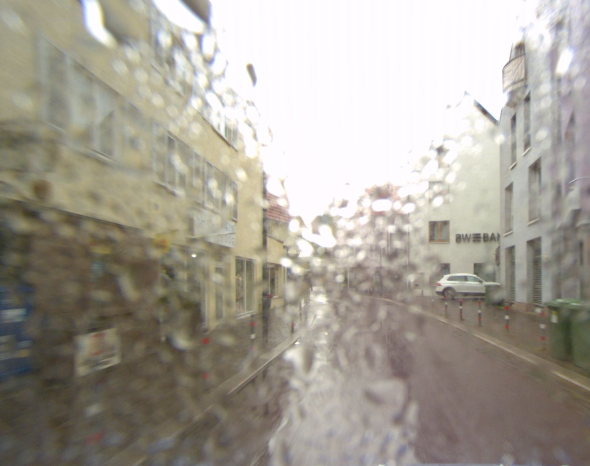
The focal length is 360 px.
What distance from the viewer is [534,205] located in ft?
40.1

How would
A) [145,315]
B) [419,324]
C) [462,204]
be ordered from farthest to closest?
[462,204] → [419,324] → [145,315]

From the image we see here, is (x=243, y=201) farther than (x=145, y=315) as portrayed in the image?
Yes

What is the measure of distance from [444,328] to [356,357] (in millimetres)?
4629

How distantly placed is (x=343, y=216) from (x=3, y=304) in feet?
114

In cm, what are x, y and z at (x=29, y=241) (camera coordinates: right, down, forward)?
(-364, 20, 631)

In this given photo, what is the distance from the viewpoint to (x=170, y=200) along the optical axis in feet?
32.7

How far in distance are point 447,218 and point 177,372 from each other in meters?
23.9

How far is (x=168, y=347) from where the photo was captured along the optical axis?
868cm

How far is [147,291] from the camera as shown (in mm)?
8859

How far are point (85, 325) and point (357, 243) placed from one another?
1294 inches

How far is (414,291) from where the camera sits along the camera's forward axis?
26.4m

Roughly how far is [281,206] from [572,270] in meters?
22.1

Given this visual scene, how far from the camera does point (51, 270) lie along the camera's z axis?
6.59m

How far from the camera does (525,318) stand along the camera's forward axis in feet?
40.2

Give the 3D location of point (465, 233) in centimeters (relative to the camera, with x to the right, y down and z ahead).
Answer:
(1293, -19, 2519)

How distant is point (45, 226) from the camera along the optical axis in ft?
21.6

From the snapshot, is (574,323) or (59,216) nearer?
(574,323)

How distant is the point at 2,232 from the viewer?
593 centimetres

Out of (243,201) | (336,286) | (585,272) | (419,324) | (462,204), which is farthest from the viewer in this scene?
(336,286)

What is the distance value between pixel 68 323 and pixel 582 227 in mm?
9756

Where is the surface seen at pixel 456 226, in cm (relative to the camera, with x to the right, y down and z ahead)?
(1228, -65, 2557)
